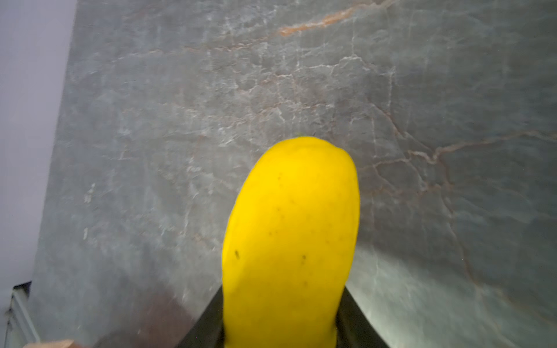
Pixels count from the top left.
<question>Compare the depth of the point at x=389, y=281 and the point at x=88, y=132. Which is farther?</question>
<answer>The point at x=88, y=132</answer>
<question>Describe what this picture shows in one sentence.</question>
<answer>A smooth, rounded yellow object is held up close to the camera between dark gripper fingers, above a grey marbled surface with brown veins.</answer>
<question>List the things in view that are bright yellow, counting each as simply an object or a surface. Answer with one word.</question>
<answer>Object</answer>
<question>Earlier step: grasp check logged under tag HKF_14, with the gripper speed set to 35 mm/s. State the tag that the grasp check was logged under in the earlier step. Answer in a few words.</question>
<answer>Tag HKF_14</answer>
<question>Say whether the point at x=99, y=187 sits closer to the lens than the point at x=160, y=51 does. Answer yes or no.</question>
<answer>No</answer>
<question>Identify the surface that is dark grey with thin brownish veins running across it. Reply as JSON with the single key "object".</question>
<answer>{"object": "marbled countertop"}</answer>
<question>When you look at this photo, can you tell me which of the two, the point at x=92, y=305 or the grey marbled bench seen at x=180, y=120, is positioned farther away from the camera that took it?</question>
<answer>The point at x=92, y=305</answer>
